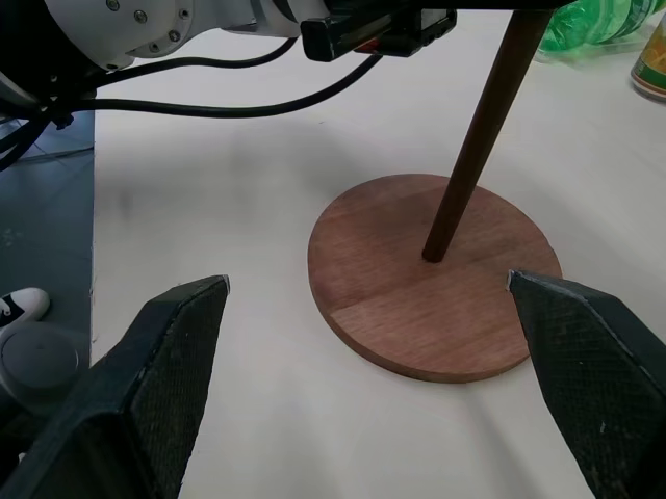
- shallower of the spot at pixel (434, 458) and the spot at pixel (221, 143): The spot at pixel (434, 458)
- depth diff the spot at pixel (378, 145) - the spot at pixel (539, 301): 218 mm
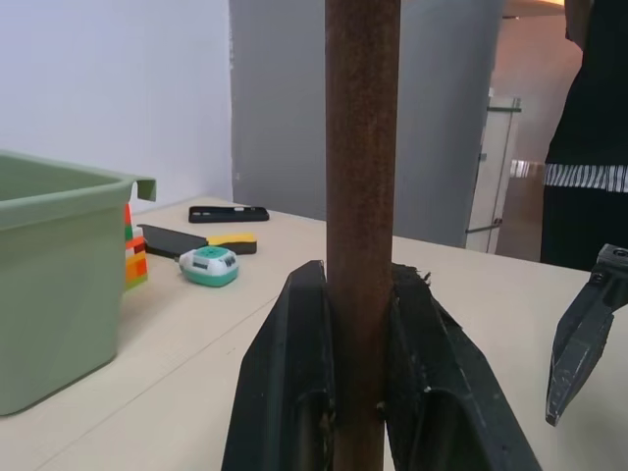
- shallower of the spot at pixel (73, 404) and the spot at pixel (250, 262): The spot at pixel (73, 404)
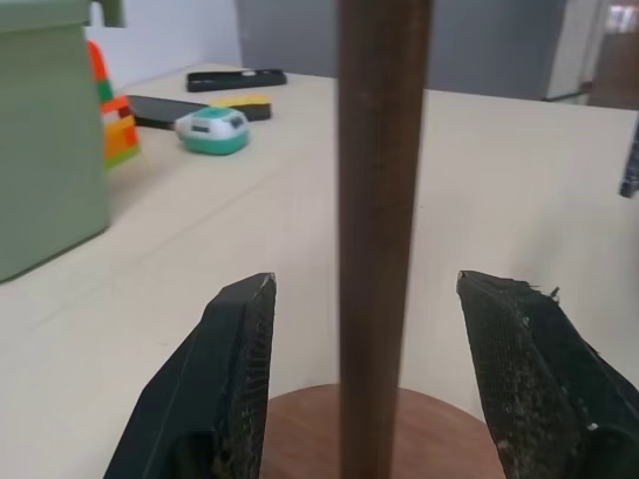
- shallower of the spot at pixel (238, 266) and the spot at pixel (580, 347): The spot at pixel (580, 347)
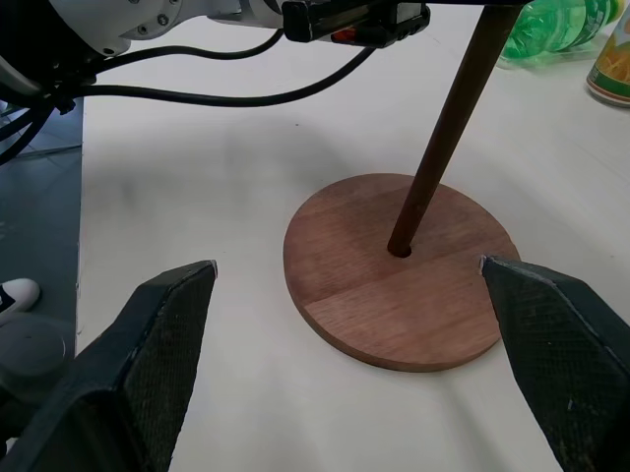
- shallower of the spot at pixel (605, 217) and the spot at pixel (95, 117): The spot at pixel (605, 217)
